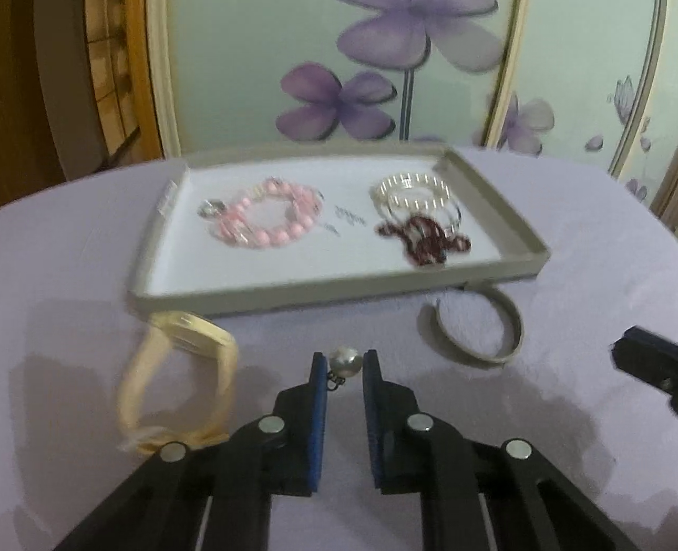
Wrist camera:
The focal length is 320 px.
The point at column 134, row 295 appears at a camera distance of 163 mm.
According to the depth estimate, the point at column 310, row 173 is 318 mm from the camera.
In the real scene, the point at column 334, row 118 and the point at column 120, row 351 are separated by 673 mm, point to point.
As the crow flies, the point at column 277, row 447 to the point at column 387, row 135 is 786 mm.
